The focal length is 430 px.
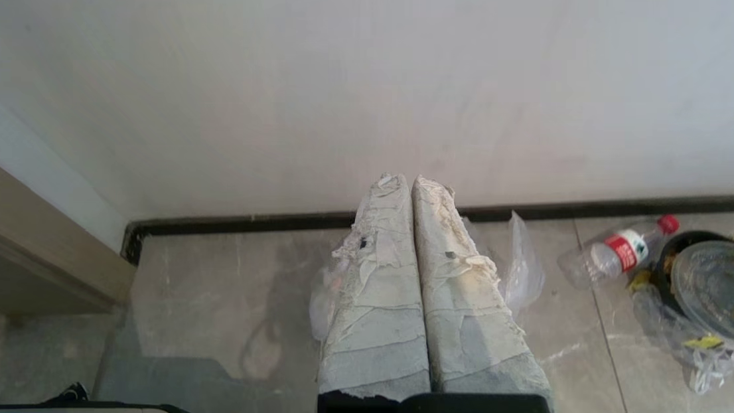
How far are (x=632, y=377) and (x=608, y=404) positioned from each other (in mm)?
58

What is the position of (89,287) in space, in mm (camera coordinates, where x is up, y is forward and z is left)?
(-125, 657, 426)

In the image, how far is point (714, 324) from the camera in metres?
0.624

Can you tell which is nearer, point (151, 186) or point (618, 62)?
point (618, 62)

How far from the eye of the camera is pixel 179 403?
64.6cm

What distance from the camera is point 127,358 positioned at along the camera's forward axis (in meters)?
0.685

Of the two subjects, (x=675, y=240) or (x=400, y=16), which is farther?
(x=675, y=240)

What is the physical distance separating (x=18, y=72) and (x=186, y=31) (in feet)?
0.707

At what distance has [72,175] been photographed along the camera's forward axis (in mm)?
644

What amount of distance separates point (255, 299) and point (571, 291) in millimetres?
528

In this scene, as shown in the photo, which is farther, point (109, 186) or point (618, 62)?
point (109, 186)

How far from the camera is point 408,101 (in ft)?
1.764

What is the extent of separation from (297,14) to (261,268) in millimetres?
455

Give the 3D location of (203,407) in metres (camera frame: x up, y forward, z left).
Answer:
(-0.302, 0.640, 0.246)

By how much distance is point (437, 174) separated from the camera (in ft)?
2.218

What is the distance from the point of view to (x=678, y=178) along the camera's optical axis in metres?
0.708

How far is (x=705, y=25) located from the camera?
45.0 cm

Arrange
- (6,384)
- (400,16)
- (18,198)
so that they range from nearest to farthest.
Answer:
(400,16), (18,198), (6,384)

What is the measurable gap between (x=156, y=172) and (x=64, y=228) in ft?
0.473

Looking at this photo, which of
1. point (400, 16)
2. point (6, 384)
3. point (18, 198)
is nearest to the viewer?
point (400, 16)

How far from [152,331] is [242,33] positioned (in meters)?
0.513

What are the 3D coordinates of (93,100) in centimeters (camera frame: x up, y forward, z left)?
(12.9, 52.7, 33.3)

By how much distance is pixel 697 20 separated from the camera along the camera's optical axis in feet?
1.460
